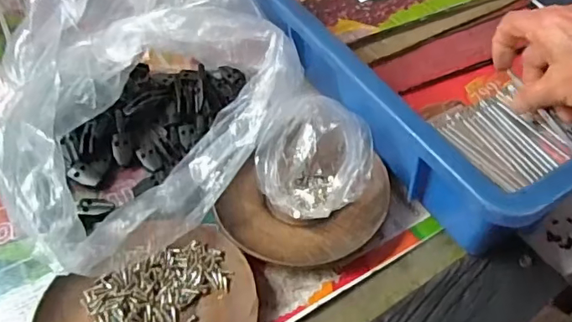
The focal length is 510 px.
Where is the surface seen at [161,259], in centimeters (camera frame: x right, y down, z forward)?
(-7.3, 5.9, 32.6)

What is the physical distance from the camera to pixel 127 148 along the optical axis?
0.380m

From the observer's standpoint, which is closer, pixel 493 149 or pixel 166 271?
pixel 166 271

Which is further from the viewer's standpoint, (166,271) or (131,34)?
(131,34)

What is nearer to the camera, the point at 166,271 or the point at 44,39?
the point at 166,271

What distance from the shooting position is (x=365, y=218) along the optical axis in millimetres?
336

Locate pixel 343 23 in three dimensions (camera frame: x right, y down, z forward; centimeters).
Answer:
(5.1, -12.0, 43.8)

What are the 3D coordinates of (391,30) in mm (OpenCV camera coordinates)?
(93, -115, 435)

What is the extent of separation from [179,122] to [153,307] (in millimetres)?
141

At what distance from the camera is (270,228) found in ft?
1.112

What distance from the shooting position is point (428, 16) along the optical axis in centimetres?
44.4

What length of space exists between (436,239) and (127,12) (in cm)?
27.7

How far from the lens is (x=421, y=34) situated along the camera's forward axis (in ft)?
1.437

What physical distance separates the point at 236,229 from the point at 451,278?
13.8 centimetres

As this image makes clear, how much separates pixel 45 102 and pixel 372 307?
24.0cm

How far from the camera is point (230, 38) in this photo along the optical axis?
369mm

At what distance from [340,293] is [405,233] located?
2.36 inches

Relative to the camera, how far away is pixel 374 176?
353mm

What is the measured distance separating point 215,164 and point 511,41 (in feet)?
0.767

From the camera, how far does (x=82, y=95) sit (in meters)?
0.355

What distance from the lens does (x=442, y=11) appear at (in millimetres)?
447
